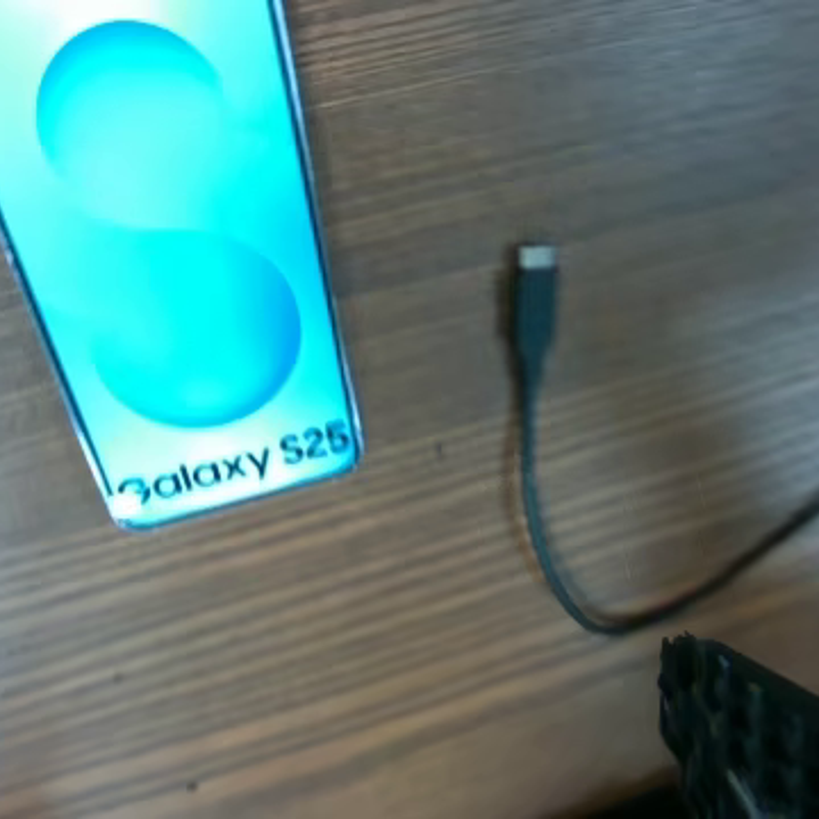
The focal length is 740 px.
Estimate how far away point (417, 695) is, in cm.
26.8
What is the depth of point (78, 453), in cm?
19.4
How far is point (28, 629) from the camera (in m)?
0.21
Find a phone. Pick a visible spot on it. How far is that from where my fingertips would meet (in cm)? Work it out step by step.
Where the fingertips would meet: at (326, 673), depth ≈ 9.5 cm
Phone: at (121, 103), depth ≈ 15.2 cm
Forward = object depth − fingertip depth = 15.2 − 9.5 = 5.7 cm
Right of the fingertips ≈ -4.3 cm
Down from the fingertips ≈ -9.8 cm
Straight-line distance = √(forward² + right² + down²) = √(5.7² + (-4.3)² + (-9.8)²) = 12.1 cm
